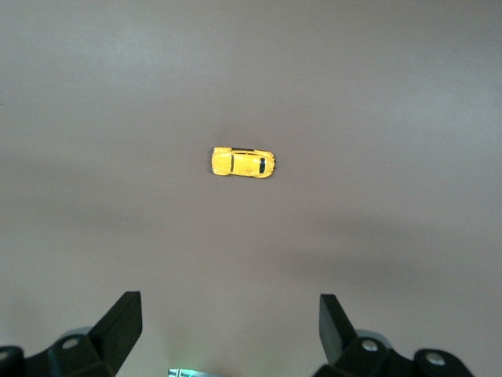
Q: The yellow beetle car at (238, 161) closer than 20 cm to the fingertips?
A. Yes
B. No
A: B
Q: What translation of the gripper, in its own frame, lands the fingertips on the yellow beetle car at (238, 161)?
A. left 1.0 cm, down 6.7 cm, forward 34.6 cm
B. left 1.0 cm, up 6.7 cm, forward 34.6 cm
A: B
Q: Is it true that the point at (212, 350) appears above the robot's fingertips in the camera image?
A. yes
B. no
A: B
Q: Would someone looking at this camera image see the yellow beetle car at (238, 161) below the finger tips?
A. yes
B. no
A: B
